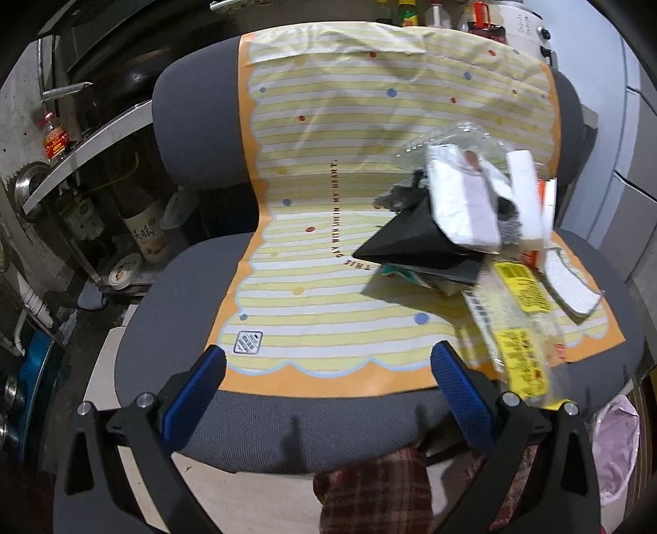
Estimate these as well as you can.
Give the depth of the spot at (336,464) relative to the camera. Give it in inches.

6.9 in.

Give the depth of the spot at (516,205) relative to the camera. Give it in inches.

7.7 in.

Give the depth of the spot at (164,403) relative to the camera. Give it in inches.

2.5 in.

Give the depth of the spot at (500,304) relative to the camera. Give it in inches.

6.9 in.

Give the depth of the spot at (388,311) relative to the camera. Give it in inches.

10.2 in.

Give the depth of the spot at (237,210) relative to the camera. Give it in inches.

17.5 in.

